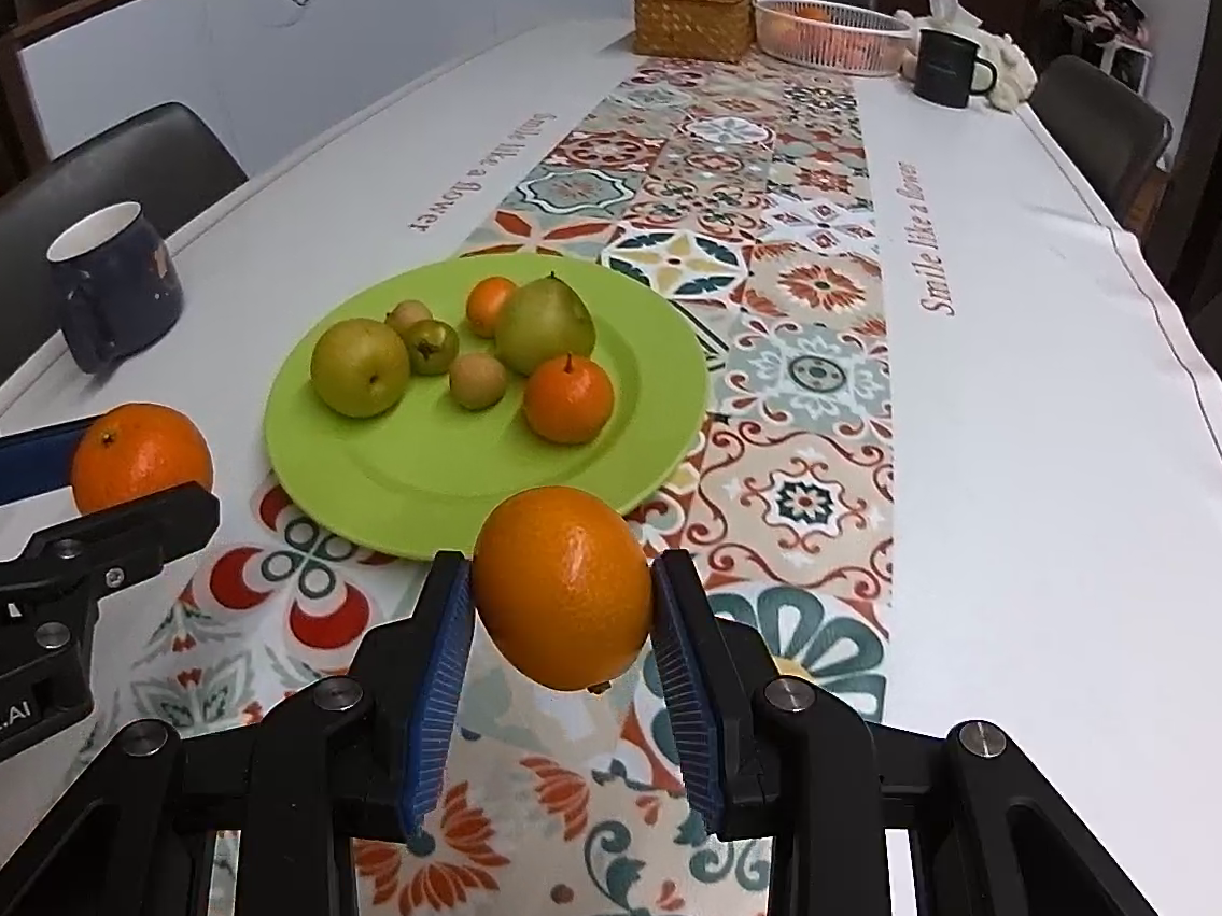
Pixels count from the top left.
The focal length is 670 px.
Query: For a two-finger grasp, how wide is the smaller orange seen at [565, 400]? Use a full sentence.
Result: A gripper closing on the smaller orange seen at [565, 400] needs an opening of about 40 mm.
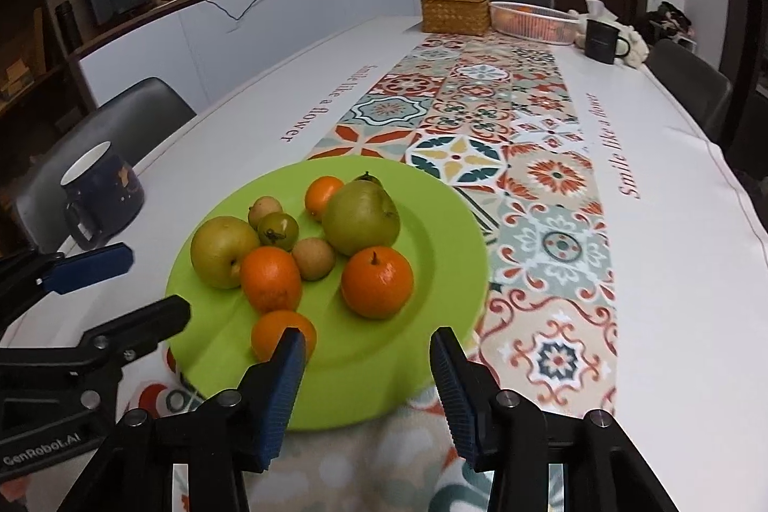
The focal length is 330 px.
Query: For a two-finger grasp, how wide is the orange seen at [379, 275]? Use a full sentence.
Result: A gripper closing on the orange seen at [379, 275] needs an opening of about 40 mm.
